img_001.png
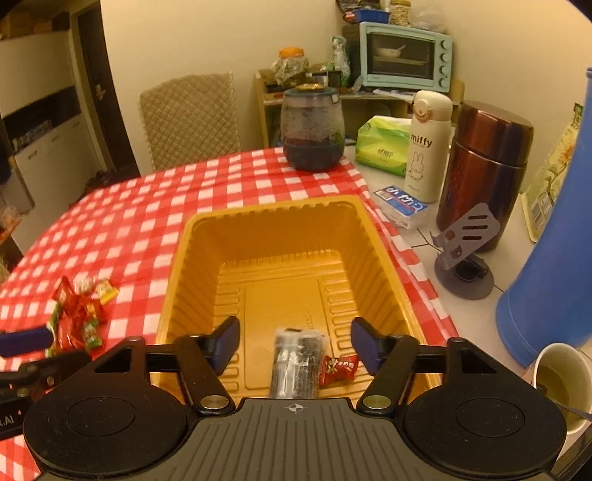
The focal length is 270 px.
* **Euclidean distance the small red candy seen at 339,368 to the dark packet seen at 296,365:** 3.7 centimeters.
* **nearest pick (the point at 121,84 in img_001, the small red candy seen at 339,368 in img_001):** The small red candy seen at 339,368 in img_001.
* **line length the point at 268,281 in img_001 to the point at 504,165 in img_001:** 32.7 centimeters.
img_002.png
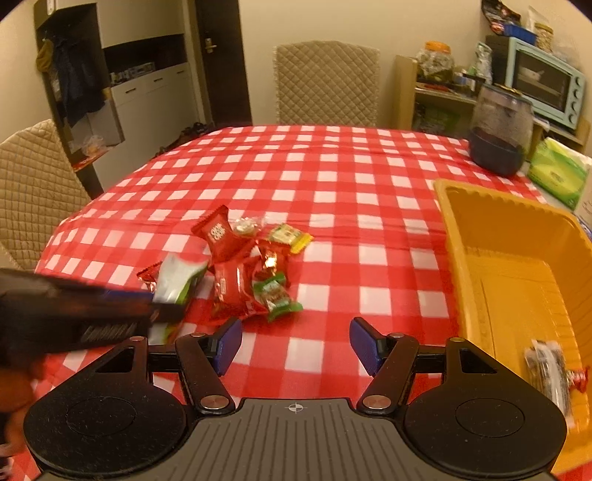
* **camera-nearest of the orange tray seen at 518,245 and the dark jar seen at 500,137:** The orange tray.
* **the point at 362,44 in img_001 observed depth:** 83.7 centimeters.
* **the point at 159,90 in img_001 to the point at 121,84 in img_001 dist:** 37.1 centimeters.
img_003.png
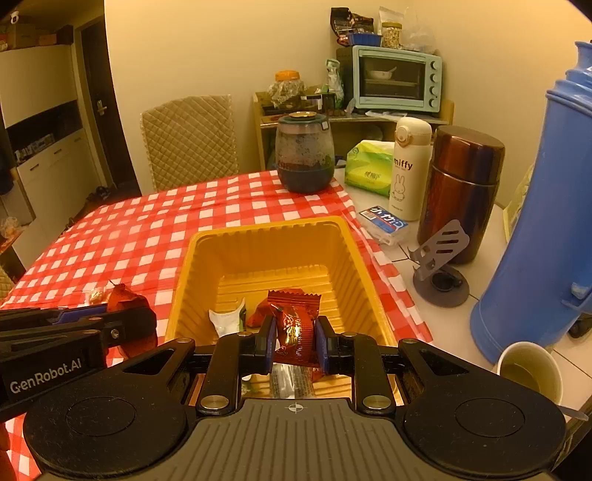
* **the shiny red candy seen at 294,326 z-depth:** 13.4 centimeters.
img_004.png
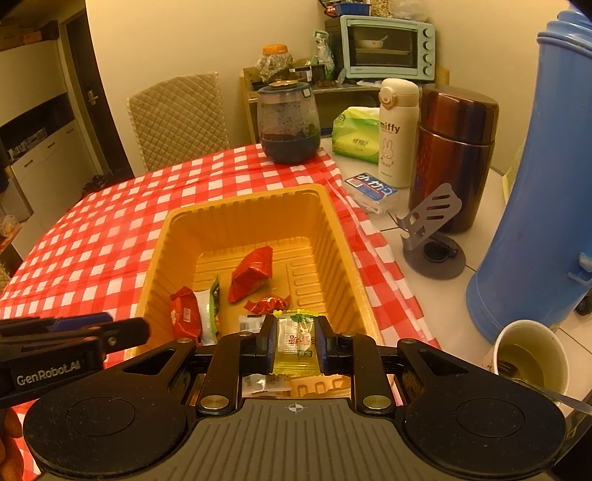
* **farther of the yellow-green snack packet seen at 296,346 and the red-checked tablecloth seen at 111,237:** The red-checked tablecloth.
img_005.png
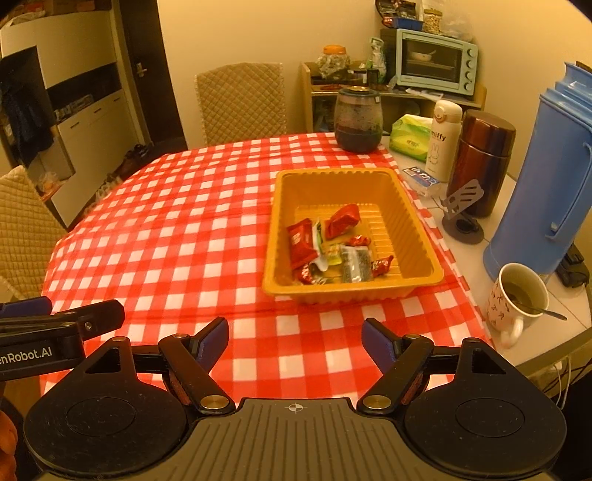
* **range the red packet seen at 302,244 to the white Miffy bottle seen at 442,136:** 39.9 centimeters.
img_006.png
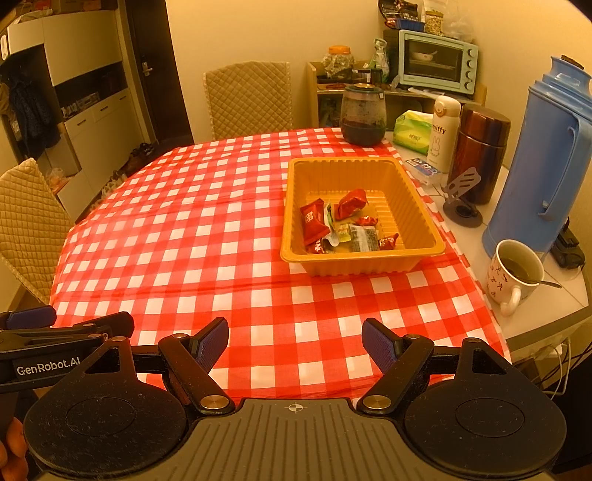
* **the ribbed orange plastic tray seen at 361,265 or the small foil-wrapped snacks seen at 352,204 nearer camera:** The ribbed orange plastic tray.
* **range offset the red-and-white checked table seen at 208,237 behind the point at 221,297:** 9.8 centimeters.
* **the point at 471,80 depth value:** 99.4 centimeters.
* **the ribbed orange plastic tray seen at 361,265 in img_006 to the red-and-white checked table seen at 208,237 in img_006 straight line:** 27.2 centimeters.
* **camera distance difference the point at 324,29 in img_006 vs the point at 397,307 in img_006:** 76.9 centimeters.
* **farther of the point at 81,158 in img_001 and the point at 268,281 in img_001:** The point at 81,158 in img_001.
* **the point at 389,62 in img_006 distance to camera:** 109.6 centimeters.
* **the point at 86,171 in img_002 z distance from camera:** 156.6 centimeters.
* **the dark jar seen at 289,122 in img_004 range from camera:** 47.7 centimeters.
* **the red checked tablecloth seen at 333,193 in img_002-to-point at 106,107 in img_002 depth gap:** 119.1 centimeters.
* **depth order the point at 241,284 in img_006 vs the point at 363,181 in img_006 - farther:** The point at 363,181 in img_006.
